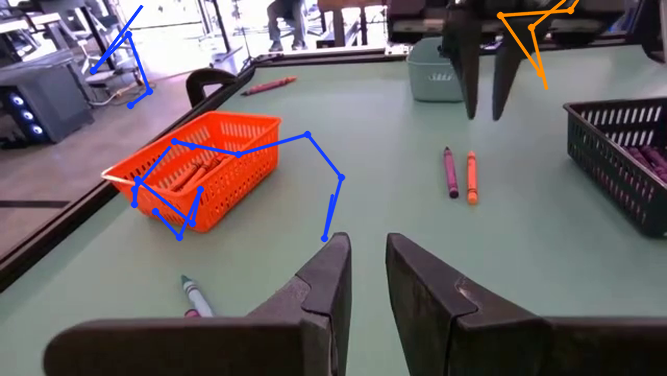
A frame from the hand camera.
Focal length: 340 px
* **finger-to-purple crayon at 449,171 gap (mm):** 284
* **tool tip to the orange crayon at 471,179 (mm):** 275
